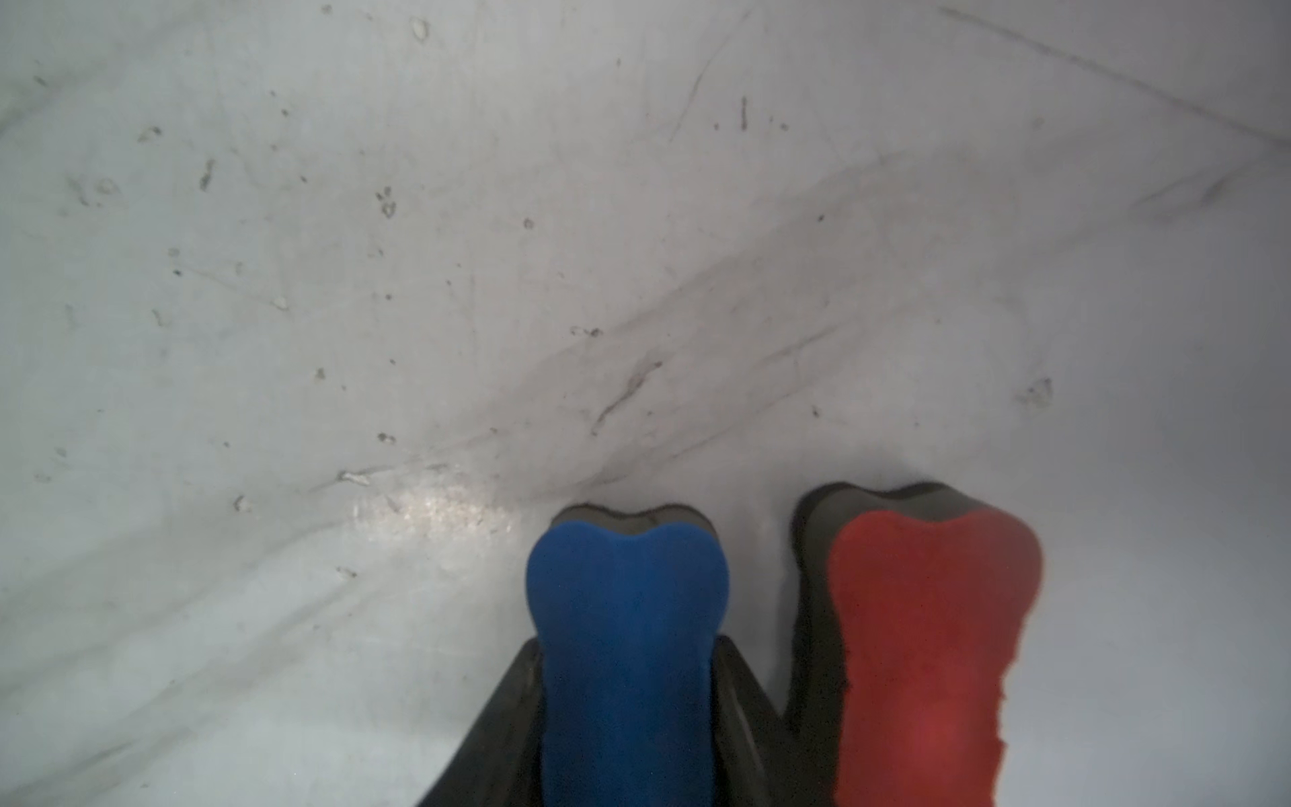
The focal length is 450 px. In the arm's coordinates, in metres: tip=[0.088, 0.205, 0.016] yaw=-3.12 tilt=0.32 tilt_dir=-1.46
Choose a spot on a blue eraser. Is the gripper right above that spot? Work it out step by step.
Blue eraser: pixel (628, 586)
Going straight down, the gripper lands at: (630, 661)
Gap right in the image ≈ 0.000 m
Gap up in the image ≈ 0.023 m
Image right, in the arm's axes = (cos(yaw), sin(yaw)) = (cos(-3.12), sin(-3.12)) = (-1.000, -0.022)
Image up, in the arm's axes = (-sin(yaw), cos(yaw)) = (0.022, -1.000)
Move = gap right · image right + gap up · image up = 0.000 · (-1.000, -0.022) + 0.023 · (0.022, -1.000) = (0.001, -0.023) m
Goal = tip + move = (0.088, 0.205) + (0.001, -0.023) = (0.089, 0.182) m
Length of the move = √(0.001² + (-0.023)²) = 0.023 m
Lined up (within 0.02 m)? 0.023 ≥ 0.02, so no
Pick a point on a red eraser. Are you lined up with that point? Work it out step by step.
Red eraser: pixel (922, 628)
Going straight down, the gripper lands at: (630, 661)
Gap right in the image ≈ 0.051 m
Gap up in the image ≈ 0.017 m
Image right, in the arm's axes = (cos(yaw), sin(yaw)) = (cos(-3.12), sin(-3.12)) = (-1.000, -0.022)
Image up, in the arm's axes = (-sin(yaw), cos(yaw)) = (0.022, -1.000)
Move = gap right · image right + gap up · image up = 0.051 · (-1.000, -0.022) + 0.017 · (0.022, -1.000) = (-0.051, -0.018) m
Goal = tip + move = (0.088, 0.205) + (-0.051, -0.018) = (0.037, 0.187) m
Length of the move = √((-0.051)² + (-0.018)²) = 0.054 m
Lined up (within 0.02 m)? 0.054 ≥ 0.02, so no
